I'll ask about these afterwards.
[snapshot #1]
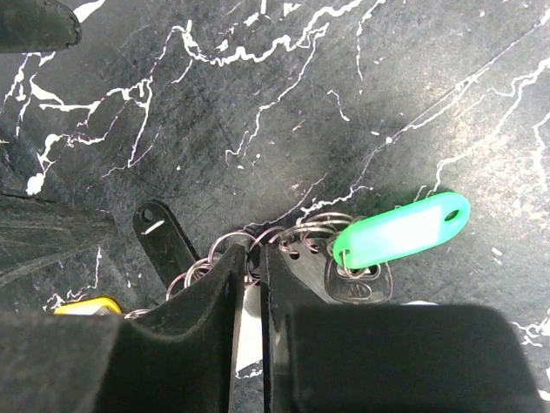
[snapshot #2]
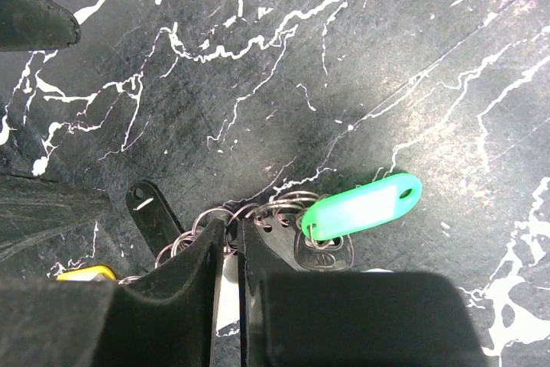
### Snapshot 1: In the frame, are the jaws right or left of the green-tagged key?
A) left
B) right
A

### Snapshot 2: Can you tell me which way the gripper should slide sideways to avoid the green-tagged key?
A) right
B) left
B

